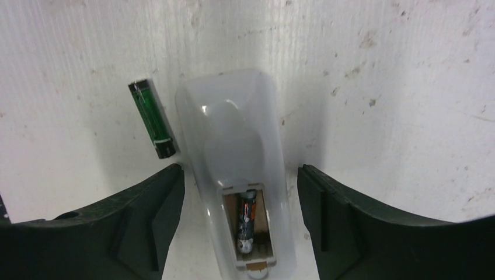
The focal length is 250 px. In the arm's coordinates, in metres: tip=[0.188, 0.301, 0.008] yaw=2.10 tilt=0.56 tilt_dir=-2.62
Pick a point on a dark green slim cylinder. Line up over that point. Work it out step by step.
Dark green slim cylinder: at (139, 87)
Spot straight below the gripper: (240, 170)
Gap right in the picture ≈ -0.050 m
Gap up in the picture ≈ 0.049 m
Picture right, in the arm's axes = (cos(yaw), sin(yaw)) = (cos(2.10), sin(2.10)) = (-0.505, 0.863)
Picture up, in the arm's axes = (-sin(yaw), cos(yaw)) = (-0.863, -0.505)
Move = gap right × picture right + gap up × picture up = -0.050 × (-0.505, 0.863) + 0.049 × (-0.863, -0.505) = (-0.017, -0.068) m
New position = tip + move = (0.188, 0.301) + (-0.017, -0.068) = (0.171, 0.233) m
Length of the move = √((-0.017)² + (-0.068)²) = 0.070 m
Lined up before moving (within 0.02 m)? 0.070 ≥ 0.02, so no
